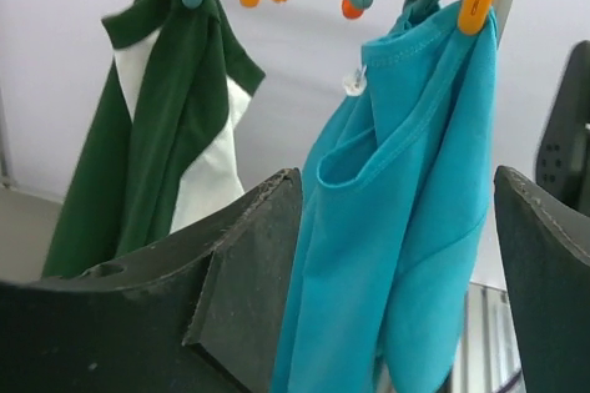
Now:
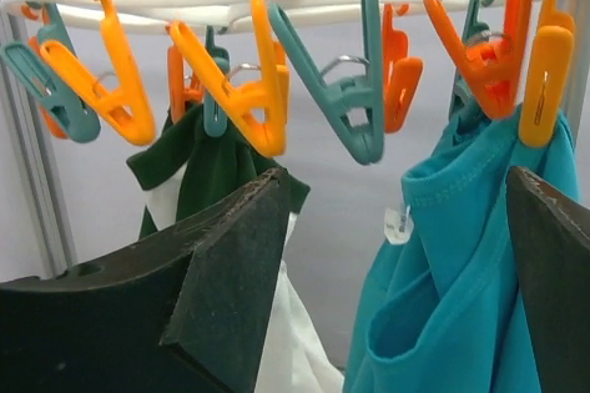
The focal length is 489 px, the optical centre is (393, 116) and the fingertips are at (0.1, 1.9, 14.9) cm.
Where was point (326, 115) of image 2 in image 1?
out of view
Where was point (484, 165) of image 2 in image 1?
[428, 42]
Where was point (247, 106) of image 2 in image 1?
out of view
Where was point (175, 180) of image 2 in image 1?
[146, 44]
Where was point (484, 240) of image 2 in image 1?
[420, 102]
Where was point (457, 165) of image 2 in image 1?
[408, 36]
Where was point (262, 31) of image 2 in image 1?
out of view
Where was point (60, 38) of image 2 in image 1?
out of view
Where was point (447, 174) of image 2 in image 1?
[399, 42]
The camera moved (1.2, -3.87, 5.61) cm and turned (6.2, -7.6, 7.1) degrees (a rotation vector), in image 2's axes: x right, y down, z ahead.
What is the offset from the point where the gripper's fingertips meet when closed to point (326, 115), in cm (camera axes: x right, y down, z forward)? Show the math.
In image 1: out of view, so can't triangulate
Depth by eye ≈ 17.7 cm
Right of the camera = (x - centre x) · depth / focal length = (326 - 393) · 17.7 / 489 = -2.4 cm
Down from the camera = (y - centre y) · depth / focal length = (115 - 116) · 17.7 / 489 = 0.0 cm
Offset = (right, down, depth) - fingertips = (-2.4, 0.0, 17.7) - (0.1, 1.9, 14.9) = (-2.5, -1.9, 2.8) cm
Between the fingers? no
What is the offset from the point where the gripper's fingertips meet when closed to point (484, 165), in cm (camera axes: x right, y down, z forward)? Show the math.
In image 1: (428, 42)
Lens distortion: small
Corrected for the turn = (428, 42) rotated by (-6.2, 7.6, -7.1) degrees = (487, 87)
Disparity in y = 87 - 165 = -78 px
Pixels from centre = 87 - 116 = -29 px
Depth = (focal length · move down - pixels from centre · move ahead) / disparity = (489 · (-3.87) - (-29) · 5.61) / (-78) = (-1892.43 - (-162.69)) / (-78) = -1729.74 / (-78) = 22.2 cm
Right of the camera = (x - centre x) · depth / focal length = (484 - 393) · 22.2 / 489 = 4.1 cm
Down from the camera = (y - centre y) · depth / focal length = (165 - 116) · 22.2 / 489 = 2.2 cm
Offset = (right, down, depth) - fingertips = (4.1, 2.2, 22.2) - (0.1, 1.9, 14.9) = (4.0, 0.3, 7.3) cm
Between the fingers? no
